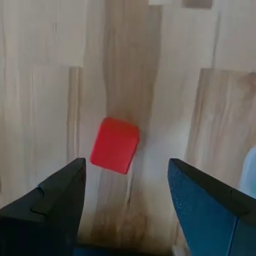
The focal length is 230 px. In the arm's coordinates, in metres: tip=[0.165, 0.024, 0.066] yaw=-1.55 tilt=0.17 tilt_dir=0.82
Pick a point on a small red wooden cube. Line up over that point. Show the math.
Small red wooden cube: pixel (114, 145)
Spot straight below the gripper: (134, 138)
Error right in the image: about -0.015 m
Error up in the image: about -0.005 m
Image right, in the arm's axes = (cos(yaw), sin(yaw)) = (cos(-1.55), sin(-1.55)) = (0.021, -1.000)
Image up, in the arm's axes = (-sin(yaw), cos(yaw)) = (1.000, 0.021)
Move = error right * image right + error up * image up = -0.015 * (0.021, -1.000) + (-0.005) * (1.000, 0.021) = (-0.005, 0.015) m
Target = tip + move = (0.165, 0.024) + (-0.005, 0.015) = (0.160, 0.039) m
Length of the move = sqrt((-0.005)^2 + 0.015^2) = 0.016 m
Lined up before moving (within 0.02 m)? 0.016 < 0.02, so yes
